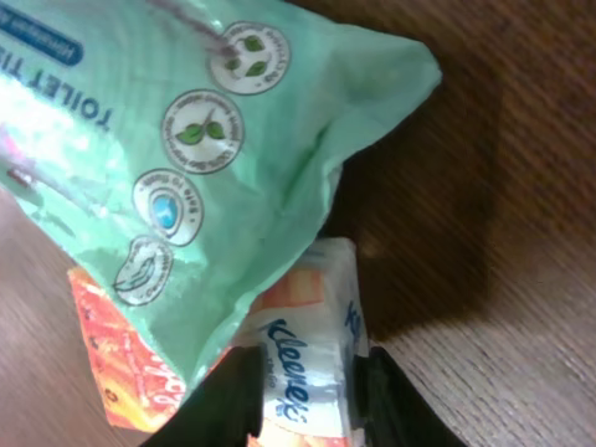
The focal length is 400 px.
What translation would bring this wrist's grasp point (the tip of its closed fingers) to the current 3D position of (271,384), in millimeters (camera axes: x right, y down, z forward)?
(-6, 2, -4)

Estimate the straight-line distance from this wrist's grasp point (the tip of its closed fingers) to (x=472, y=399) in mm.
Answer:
44

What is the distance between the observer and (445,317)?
9.6 centimetres

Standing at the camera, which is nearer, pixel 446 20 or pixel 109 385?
pixel 446 20

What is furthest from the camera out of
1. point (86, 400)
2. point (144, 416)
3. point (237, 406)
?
point (86, 400)

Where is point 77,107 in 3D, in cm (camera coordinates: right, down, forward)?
(-4.1, -2.2, 7.4)

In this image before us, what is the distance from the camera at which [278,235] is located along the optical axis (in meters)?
0.078

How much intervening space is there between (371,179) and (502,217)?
3.0cm

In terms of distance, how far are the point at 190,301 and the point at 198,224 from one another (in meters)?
0.015

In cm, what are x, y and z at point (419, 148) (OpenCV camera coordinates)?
(2.7, -1.7, 9.0)

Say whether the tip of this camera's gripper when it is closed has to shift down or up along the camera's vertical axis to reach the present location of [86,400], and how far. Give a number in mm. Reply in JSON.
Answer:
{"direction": "down", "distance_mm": 36}

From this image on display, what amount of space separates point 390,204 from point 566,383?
0.056 metres

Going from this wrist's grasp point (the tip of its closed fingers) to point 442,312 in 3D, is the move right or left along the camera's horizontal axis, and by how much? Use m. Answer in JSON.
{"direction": "right", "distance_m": 0.034}

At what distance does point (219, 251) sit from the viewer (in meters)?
0.076

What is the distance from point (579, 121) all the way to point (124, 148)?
0.086 metres

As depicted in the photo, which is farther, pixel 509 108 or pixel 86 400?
pixel 86 400

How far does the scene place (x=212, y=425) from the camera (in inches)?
2.36

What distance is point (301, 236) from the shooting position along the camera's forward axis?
0.254 feet

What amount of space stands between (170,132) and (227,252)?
0.95 inches

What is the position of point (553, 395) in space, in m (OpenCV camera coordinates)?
(0.058, 0.039, 0.091)

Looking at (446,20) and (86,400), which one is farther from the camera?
(86,400)

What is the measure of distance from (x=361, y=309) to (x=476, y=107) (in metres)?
0.055

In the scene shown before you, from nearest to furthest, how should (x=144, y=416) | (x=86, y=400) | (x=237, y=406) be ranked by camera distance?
(x=237, y=406)
(x=144, y=416)
(x=86, y=400)

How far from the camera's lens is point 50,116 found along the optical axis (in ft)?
0.252

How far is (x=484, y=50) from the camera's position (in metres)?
0.081

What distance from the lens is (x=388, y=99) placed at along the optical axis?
78mm

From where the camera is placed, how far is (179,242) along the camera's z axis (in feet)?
0.246
